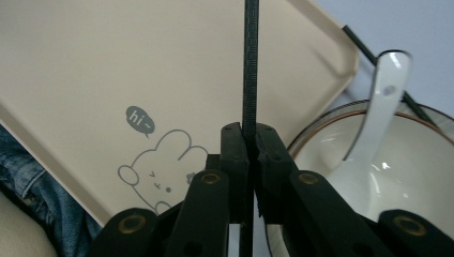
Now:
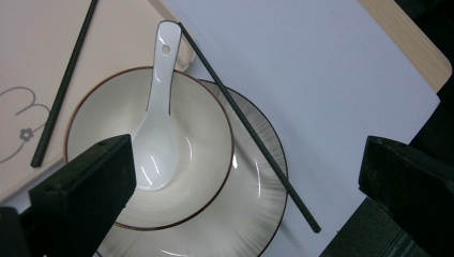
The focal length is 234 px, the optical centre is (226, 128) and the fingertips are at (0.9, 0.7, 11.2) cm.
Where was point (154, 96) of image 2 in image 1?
[361, 147]
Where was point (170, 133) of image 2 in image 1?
[367, 184]
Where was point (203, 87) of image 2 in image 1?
[430, 128]
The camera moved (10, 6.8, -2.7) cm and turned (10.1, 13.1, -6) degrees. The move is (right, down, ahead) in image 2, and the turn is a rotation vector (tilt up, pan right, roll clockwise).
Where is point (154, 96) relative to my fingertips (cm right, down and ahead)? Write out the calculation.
Match in image 1: (361, 147)
Lens distortion: small
Corrected for the turn = (361, 147) rotated by (-10.1, -13.1, 6) degrees = (296, 196)
Shift in x = 296 − 154 = 142 px
Pixels from centre = 296 − 226 = 70 px
Depth = (focal length × move right − pixels from centre × move ahead) / shift = (234 × 10 − 70 × (-2.7)) / 142 = (2340 − (-189)) / 142 = 2529 / 142 = 17.8 cm
Right of the camera = (x − centre x) × depth / focal length = (154 − 226) × 17.8 / 234 = -5.5 cm
Down from the camera = (y − centre y) × depth / focal length = (96 − 128) × 17.8 / 234 = -2.4 cm
From the fingertips = (right, down, depth) − fingertips = (-5.5, -2.4, 17.8) − (0.9, 0.7, 11.2) = (-6.4, -3.1, 6.6) cm
Is that point where the fingertips would close? no
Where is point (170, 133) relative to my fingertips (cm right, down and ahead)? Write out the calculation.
Match in image 1: (367, 184)
Lens distortion: small
Corrected for the turn = (367, 184) rotated by (-10.1, -13.1, 6) degrees = (300, 233)
Shift in x = 300 − 170 = 130 px
Pixels from centre = 300 − 226 = 74 px
Depth = (focal length × move right − pixels from centre × move ahead) / shift = (234 × 10 − 74 × (-2.7)) / 130 = (2340 − (-199.8)) / 130 = 2539.8 / 130 = 19.5 cm
Right of the camera = (x − centre x) × depth / focal length = (170 − 226) × 19.5 / 234 = -4.7 cm
Down from the camera = (y − centre y) × depth / focal length = (133 − 128) × 19.5 / 234 = 0.4 cm
From the fingertips = (right, down, depth) − fingertips = (-4.7, 0.4, 19.5) − (0.9, 0.7, 11.2) = (-5.6, -0.3, 8.3) cm
Is that point where the fingertips would close? no
